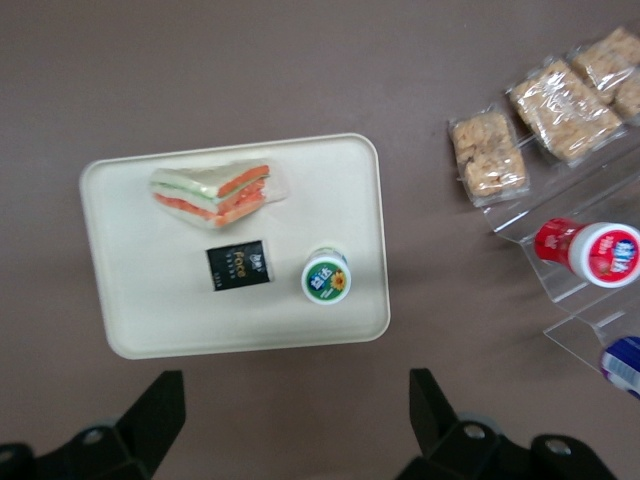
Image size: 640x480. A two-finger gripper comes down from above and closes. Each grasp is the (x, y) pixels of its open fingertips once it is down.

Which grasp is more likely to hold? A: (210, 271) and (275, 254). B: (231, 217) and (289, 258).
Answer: A

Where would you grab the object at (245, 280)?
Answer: [[210, 243], [264, 287]]

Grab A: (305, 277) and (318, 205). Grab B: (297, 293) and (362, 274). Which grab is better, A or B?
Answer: B

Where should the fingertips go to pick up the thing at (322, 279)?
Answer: [[295, 271], [358, 279]]

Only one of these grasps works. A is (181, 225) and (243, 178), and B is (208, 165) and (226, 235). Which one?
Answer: B

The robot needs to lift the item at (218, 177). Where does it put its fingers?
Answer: [[208, 168], [211, 236]]

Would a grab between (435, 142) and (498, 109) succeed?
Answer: No

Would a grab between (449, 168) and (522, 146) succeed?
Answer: Yes

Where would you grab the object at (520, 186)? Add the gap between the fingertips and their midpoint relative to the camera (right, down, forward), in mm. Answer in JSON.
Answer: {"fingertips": [[449, 166], [522, 150]], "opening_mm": 86, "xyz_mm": [189, -97, 450]}

